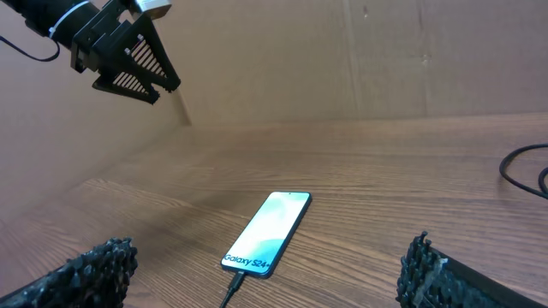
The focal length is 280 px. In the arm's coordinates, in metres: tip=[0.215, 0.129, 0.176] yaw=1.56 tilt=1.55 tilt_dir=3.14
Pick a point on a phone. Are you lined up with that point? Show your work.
Phone: at (253, 255)
Where the gripper would land if lowered straight down: below the image
Offset right in the image ≈ -0.078 m
Offset up in the image ≈ 0.191 m
Image right, in the arm's axes = (cos(yaw), sin(yaw)) = (cos(1.56), sin(1.56)) = (0.011, 1.000)
Image up, in the arm's axes = (-sin(yaw), cos(yaw)) = (-1.000, 0.011)
Move = offset right · image right + offset up · image up = -0.078 · (0.011, 1.000) + 0.191 · (-1.000, 0.011) = (-0.192, -0.076) m
Target = tip + move = (0.215, 0.129) + (-0.192, -0.076) = (0.023, 0.053) m
Length of the move = √((-0.192)² + (-0.076)²) = 0.206 m
Lined up (within 0.02 m)? 0.206 ≥ 0.02, so no
